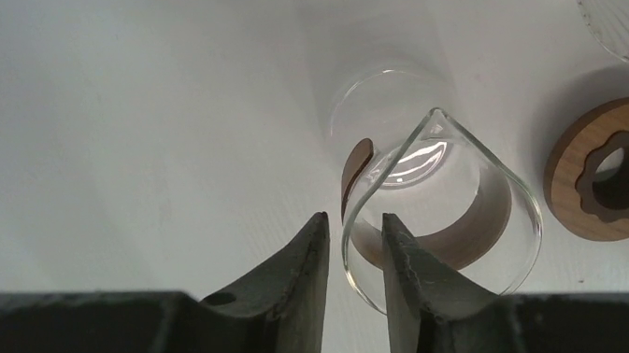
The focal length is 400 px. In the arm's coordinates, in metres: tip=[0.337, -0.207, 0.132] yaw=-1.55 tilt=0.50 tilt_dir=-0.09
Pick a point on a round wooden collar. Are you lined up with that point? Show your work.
Round wooden collar: at (608, 209)
Spot straight below the gripper: (344, 130)
Gap right in the image ~ 0.175 m
Gap up in the image ~ -0.051 m
Image right, in the arm's axes = (cos(yaw), sin(yaw)) = (cos(-1.55), sin(-1.55)) = (0.021, -1.000)
Image up, in the arm's axes = (-sin(yaw), cos(yaw)) = (1.000, 0.021)
Move = gap right * image right + gap up * image up = 0.175 * (0.021, -1.000) + (-0.051) * (1.000, 0.021) = (-0.047, -0.176) m
New position = tip + move = (0.337, -0.207) + (-0.047, -0.176) = (0.290, -0.383) m
Length of the move = sqrt((-0.047)**2 + (-0.176)**2) = 0.182 m
Lined up (within 0.02 m)? 0.182 >= 0.02, so no
